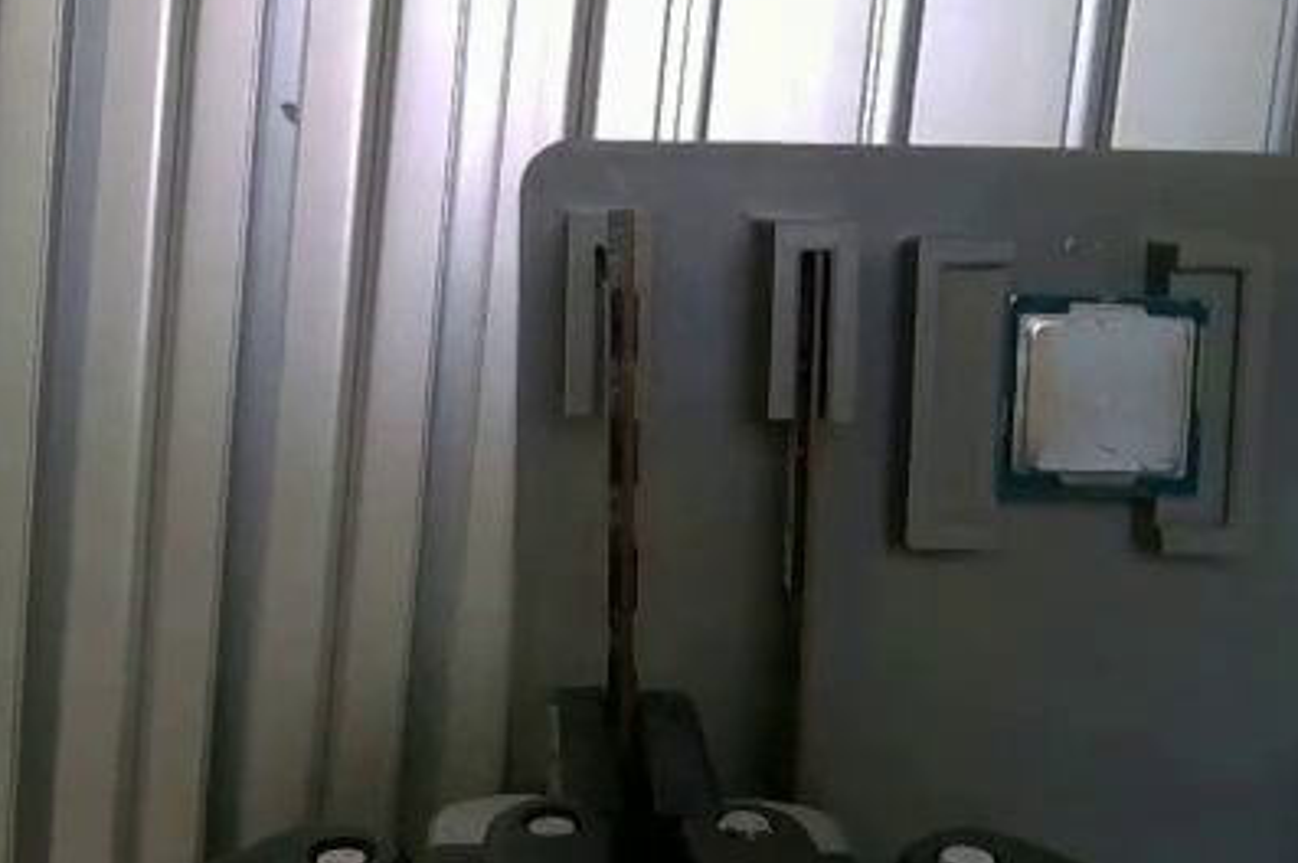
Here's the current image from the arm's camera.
<question>Suppose you stand behind the camera facing the same way. Which shoulder, left or right, is the grey parts tray located at (x=1113, y=681) closer to?</question>
<answer>right</answer>
<question>Panning which way, left or right, would bring the square silver processor chip located at (x=1103, y=371) through the centre of the view before it exits?</question>
<answer>right</answer>
<question>Would turning the camera left reduce the error in centring the square silver processor chip located at (x=1103, y=371)?</question>
<answer>no</answer>
